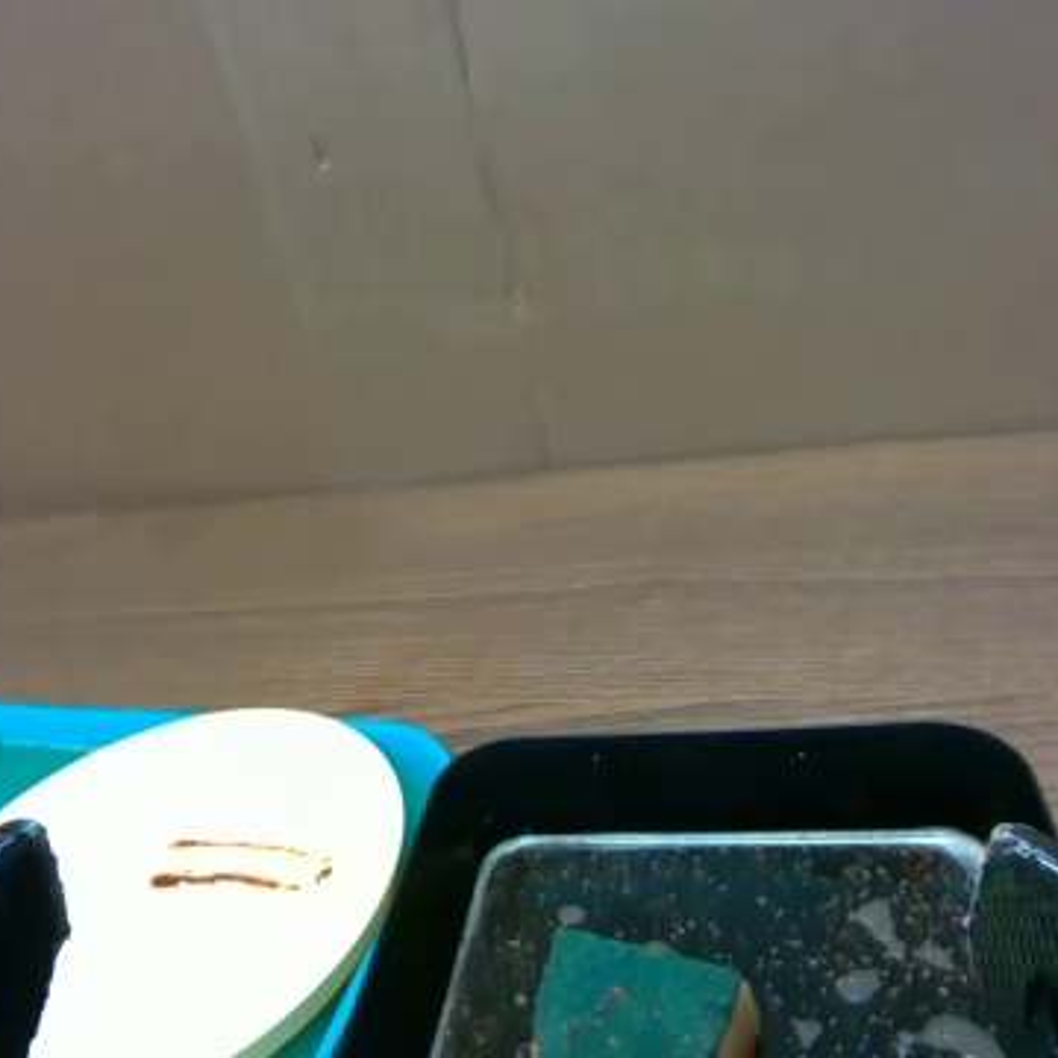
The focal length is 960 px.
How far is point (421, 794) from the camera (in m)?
0.371
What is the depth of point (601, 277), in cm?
58.3
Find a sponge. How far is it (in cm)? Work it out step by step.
Position in the image: (633, 1000)
Edge pixels: (539, 993), (750, 993)
Apparent span = 750 − 539 = 211 px
Actual span ≈ 5.6 cm
Distance from the camera = focal length × actual span / apparent span = 960 × 5.6 / 211 = 25.5 cm
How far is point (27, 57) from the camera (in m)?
0.599
